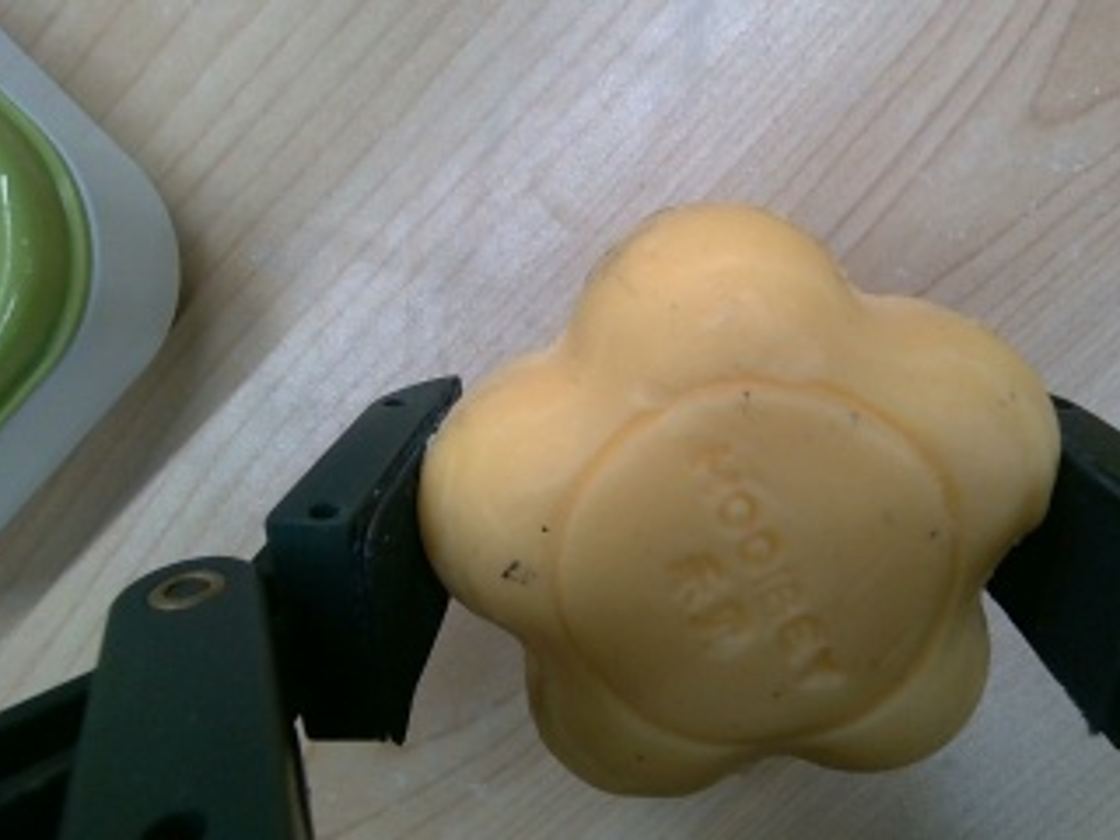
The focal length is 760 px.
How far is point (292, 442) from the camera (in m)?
0.129
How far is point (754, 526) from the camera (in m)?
0.064
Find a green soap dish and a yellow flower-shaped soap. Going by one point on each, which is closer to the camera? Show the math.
Green soap dish: pixel (36, 250), depth ≈ 9.2 cm
Yellow flower-shaped soap: pixel (736, 484), depth ≈ 6.3 cm
Compare the depths: 6.3 < 9.2
Closer: yellow flower-shaped soap
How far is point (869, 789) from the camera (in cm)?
12.8
